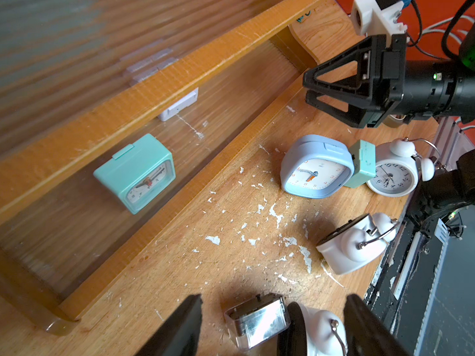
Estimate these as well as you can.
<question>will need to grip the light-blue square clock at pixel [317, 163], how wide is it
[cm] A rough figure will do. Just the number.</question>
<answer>10</answer>
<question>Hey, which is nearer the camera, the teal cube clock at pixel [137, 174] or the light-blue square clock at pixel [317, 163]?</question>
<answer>teal cube clock</answer>
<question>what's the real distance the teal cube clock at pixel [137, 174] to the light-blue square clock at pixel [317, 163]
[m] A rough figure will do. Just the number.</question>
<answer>0.21</answer>
